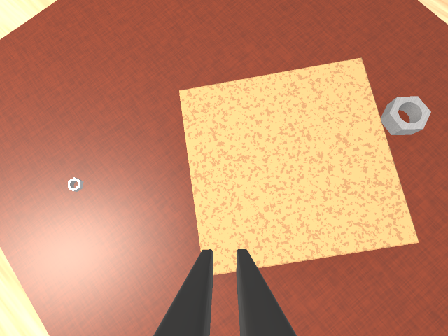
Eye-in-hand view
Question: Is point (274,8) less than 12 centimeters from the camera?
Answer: nope

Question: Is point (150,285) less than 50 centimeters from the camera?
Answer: yep

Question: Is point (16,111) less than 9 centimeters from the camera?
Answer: nope

